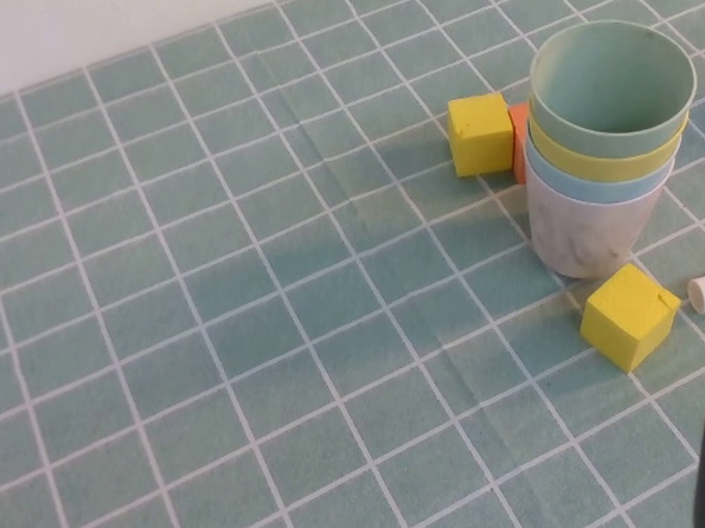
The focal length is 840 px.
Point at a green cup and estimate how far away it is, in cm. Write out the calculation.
Pixel: (613, 84)
Opposite edges: (531, 89), (695, 89)
Apparent size = 695 − 531 = 164 px
Physical size ≈ 7.5 cm
Depth = focal length × physical size ÷ apparent size = 840 × 7.5 ÷ 164 = 38.4 cm
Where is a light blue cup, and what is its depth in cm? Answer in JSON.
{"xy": [581, 189], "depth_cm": 40.0}
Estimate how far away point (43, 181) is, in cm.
53.4
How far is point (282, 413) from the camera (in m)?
0.438
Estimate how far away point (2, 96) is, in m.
0.580
